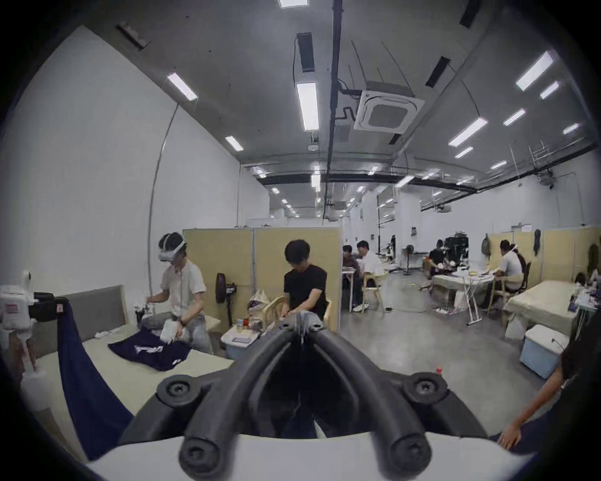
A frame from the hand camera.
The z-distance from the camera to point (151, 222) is 1.5 meters.
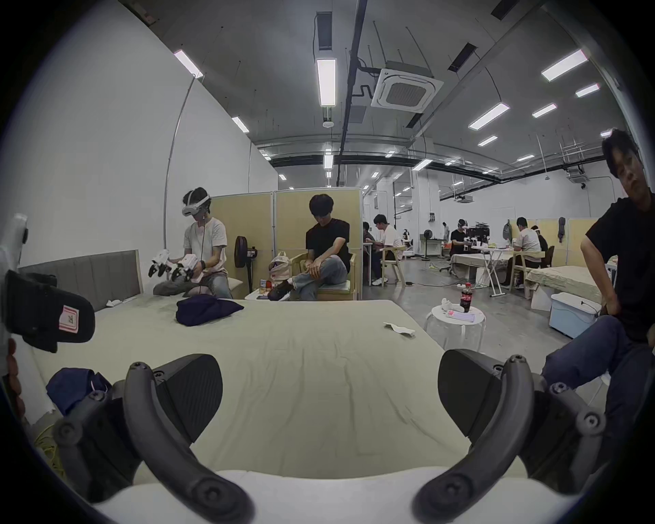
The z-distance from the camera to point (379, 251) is 3.3 meters.
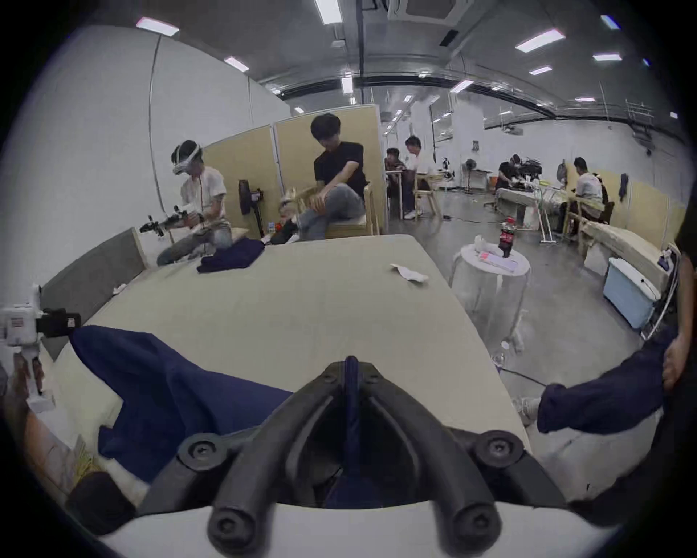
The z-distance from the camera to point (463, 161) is 5.7 meters.
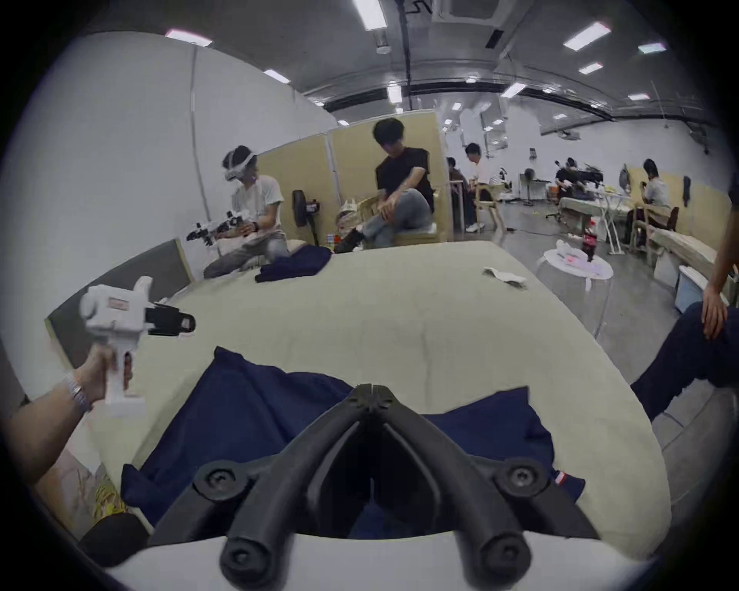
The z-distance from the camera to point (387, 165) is 1.4 meters.
